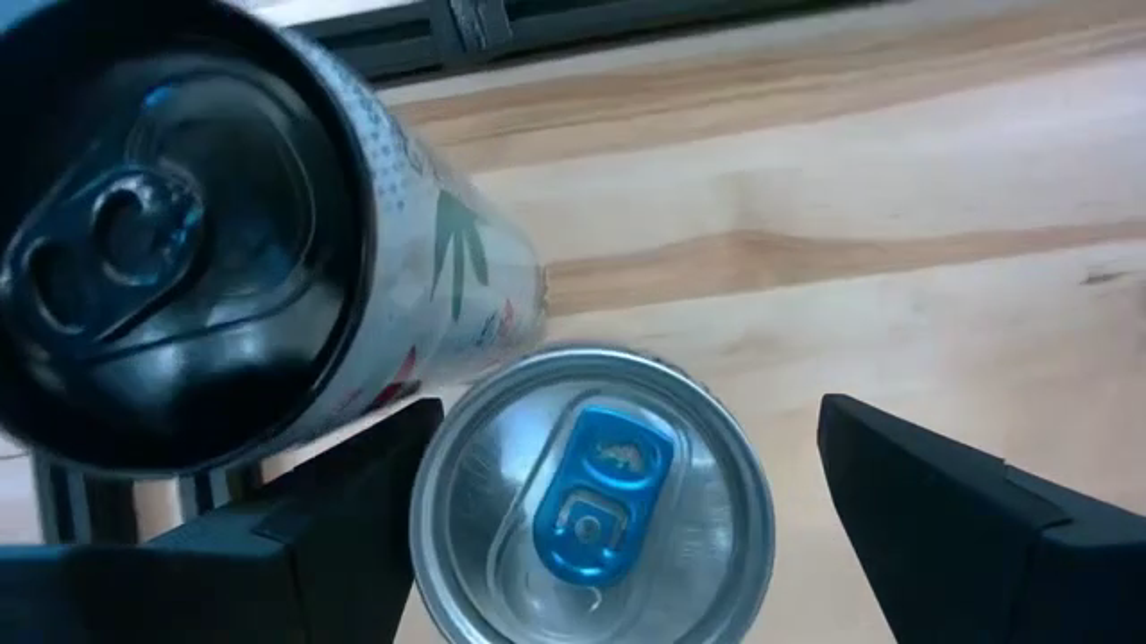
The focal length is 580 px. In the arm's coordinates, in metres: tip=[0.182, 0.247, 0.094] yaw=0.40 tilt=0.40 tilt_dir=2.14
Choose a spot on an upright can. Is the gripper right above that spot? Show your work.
Upright can: at (591, 516)
Going straight down, the gripper lands at: (630, 428)
Gap right in the picture: about -0.007 m
Gap up in the picture: about -0.010 m
Picture right, in the arm's axes = (cos(yaw), sin(yaw)) = (cos(0.40), sin(0.40)) = (0.921, 0.389)
Picture up, in the arm's axes = (-sin(yaw), cos(yaw)) = (-0.389, 0.921)
Move = gap right * picture right + gap up * picture up = -0.007 * (0.921, 0.389) + (-0.010) * (-0.389, 0.921) = (-0.003, -0.012) m
New position = tip + move = (0.182, 0.247) + (-0.003, -0.012) = (0.179, 0.235) m
Length of the move = sqrt((-0.003)^2 + (-0.012)^2) = 0.012 m
Lined up (within 0.02 m)? 0.012 < 0.02, so yes
